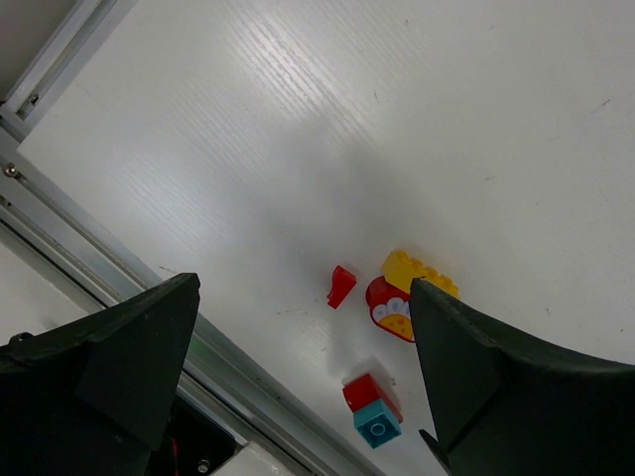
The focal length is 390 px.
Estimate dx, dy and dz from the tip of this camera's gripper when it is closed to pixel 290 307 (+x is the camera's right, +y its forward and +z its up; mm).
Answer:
(-19, 214, -45)

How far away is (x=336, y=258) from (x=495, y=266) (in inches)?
5.67

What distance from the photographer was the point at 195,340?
1.243 feet

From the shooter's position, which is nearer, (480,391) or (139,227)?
(480,391)

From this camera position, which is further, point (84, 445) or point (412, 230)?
point (412, 230)

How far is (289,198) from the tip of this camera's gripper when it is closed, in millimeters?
193

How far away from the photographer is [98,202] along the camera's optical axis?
337mm

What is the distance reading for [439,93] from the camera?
1.014 ft

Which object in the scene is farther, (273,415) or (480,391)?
(273,415)

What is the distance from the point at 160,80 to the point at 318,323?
249mm

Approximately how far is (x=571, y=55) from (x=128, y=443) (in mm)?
374

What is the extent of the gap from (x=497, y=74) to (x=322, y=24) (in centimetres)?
14.2

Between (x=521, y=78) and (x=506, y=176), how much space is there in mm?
77

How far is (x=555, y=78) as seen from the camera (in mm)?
305

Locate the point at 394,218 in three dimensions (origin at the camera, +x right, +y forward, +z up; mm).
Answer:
(67, 339, 20)

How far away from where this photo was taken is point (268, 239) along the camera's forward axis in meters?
0.345

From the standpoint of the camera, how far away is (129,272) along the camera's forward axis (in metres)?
0.359

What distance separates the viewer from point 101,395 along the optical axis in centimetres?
8.4

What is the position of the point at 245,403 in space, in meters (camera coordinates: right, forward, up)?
(-0.075, 0.404, -0.168)

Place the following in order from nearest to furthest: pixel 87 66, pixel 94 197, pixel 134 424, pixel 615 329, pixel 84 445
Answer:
pixel 84 445, pixel 134 424, pixel 87 66, pixel 94 197, pixel 615 329

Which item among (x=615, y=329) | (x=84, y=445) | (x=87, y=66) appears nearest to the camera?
(x=84, y=445)

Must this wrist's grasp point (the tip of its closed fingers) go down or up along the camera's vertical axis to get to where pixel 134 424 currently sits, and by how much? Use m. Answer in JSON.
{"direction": "down", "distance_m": 0.031}

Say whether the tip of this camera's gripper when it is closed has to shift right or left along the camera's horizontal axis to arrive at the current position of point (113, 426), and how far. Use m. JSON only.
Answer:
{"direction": "left", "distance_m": 0.041}

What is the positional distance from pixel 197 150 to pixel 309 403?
26.7 cm

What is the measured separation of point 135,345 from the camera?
0.099 m

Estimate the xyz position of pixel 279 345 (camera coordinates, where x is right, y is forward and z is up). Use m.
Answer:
(-0.037, 0.376, -0.100)

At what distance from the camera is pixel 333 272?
347 mm
